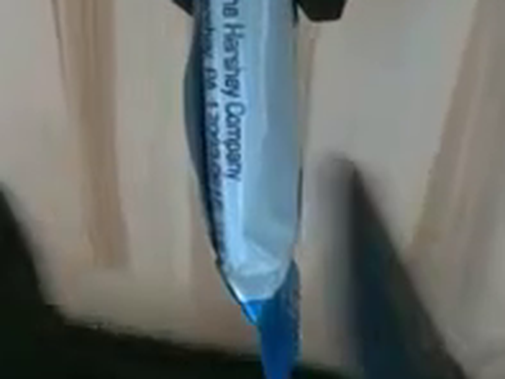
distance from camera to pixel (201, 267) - 14 inches
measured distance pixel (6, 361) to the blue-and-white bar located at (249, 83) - 2 inches
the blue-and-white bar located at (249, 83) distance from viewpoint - 3 inches
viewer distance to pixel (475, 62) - 10 inches
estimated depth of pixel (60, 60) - 11 inches
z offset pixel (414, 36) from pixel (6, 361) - 5 inches
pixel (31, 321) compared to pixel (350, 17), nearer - pixel (31, 321)
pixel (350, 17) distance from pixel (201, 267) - 6 inches
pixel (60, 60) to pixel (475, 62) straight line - 5 inches
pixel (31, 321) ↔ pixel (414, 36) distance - 6 inches
